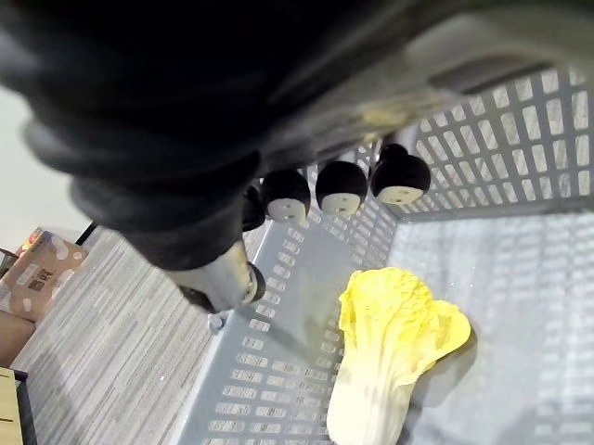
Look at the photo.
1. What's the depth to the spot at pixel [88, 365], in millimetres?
Maybe 1161 millimetres.
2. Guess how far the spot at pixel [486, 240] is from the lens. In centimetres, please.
Around 27 centimetres.
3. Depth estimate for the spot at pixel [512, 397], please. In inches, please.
Close to 8 inches.
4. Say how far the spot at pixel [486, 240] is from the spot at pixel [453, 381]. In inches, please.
Straight line: 5 inches.
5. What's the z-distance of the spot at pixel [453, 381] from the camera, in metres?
Its depth is about 0.25 metres.
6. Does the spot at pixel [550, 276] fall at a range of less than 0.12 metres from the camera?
no
